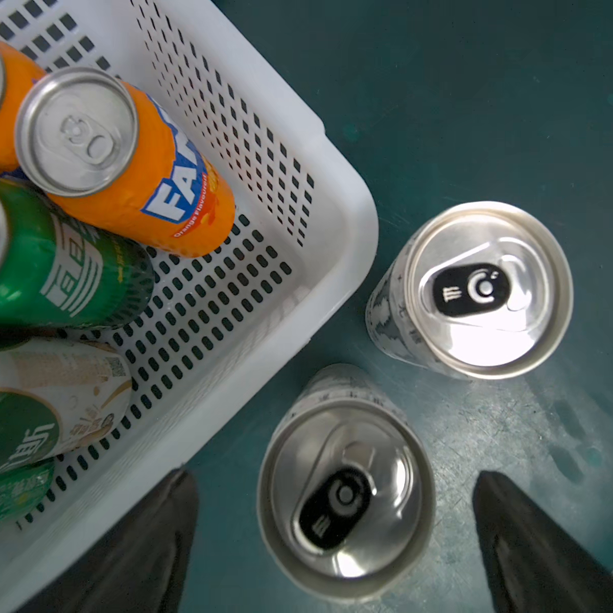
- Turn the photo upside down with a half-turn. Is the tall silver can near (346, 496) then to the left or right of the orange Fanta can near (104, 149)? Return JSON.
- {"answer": "left"}
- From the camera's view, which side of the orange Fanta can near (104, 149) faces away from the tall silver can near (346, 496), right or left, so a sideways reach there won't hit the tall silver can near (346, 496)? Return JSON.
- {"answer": "left"}
